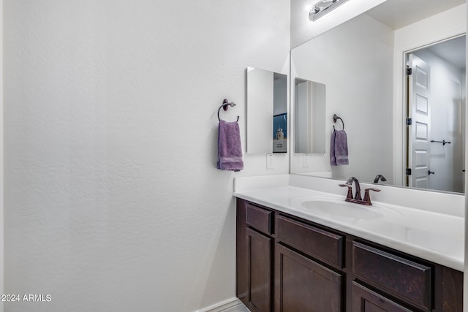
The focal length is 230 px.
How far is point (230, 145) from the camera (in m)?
1.599
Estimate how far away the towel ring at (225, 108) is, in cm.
163.7
